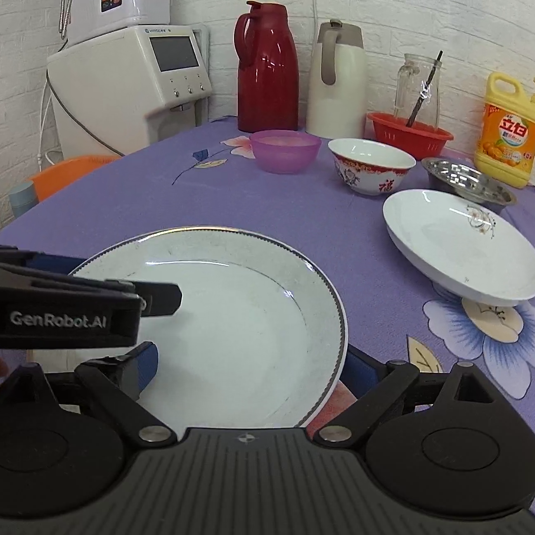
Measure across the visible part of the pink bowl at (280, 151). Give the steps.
Actual size ≈ 8.5 cm
Opposite edges: (252, 151), (318, 151)
Size in pixels = 318 - 252 = 66 px
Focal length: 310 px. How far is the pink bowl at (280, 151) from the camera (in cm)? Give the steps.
Depth = focal length * actual size / size in pixels = 310 * 8.5 / 66 = 39.9 cm
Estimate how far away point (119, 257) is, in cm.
18.0
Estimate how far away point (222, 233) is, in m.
0.19
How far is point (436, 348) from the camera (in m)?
0.17
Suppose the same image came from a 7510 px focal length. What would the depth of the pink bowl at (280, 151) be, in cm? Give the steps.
Depth = focal length * actual size / size in pixels = 7510 * 8.5 / 66 = 967.2 cm
